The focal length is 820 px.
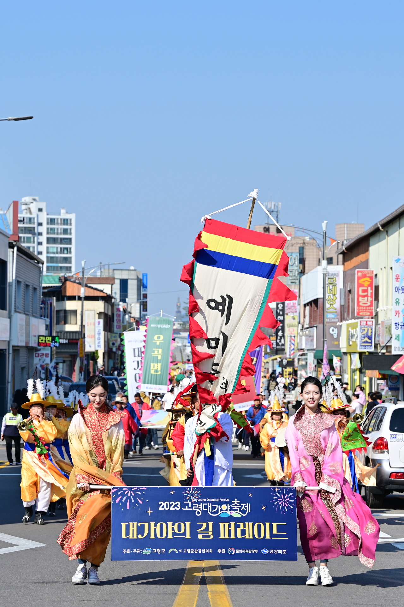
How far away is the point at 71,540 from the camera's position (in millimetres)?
6758

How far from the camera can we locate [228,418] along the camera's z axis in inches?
312

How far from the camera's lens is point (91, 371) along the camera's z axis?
74.3 metres

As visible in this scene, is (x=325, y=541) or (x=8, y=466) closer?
(x=325, y=541)

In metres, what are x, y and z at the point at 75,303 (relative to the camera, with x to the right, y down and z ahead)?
(-11.78, 0.00, 76.31)

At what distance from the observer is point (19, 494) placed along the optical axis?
14.3 m

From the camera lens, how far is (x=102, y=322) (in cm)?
7675

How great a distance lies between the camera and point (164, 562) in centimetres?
832

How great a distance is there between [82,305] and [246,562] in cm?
3922

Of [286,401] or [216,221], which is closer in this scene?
[216,221]

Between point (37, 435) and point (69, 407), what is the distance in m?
1.16

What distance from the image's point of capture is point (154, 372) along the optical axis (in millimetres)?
22609

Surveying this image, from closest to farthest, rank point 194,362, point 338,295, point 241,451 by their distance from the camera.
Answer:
point 194,362, point 241,451, point 338,295

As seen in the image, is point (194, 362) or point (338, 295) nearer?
point (194, 362)

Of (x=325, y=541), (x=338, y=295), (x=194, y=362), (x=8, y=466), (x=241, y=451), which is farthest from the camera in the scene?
(x=338, y=295)

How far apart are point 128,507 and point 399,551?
3.87 meters

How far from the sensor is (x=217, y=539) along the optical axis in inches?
268

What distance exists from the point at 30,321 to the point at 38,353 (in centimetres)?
165

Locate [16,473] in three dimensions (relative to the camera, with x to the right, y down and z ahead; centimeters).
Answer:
(-397, 363, 1759)

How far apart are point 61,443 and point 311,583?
235 inches

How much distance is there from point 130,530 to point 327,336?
41233 millimetres

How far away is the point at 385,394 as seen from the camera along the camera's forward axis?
29.3 metres

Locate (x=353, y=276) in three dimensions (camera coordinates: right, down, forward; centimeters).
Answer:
(791, -140, 4288)
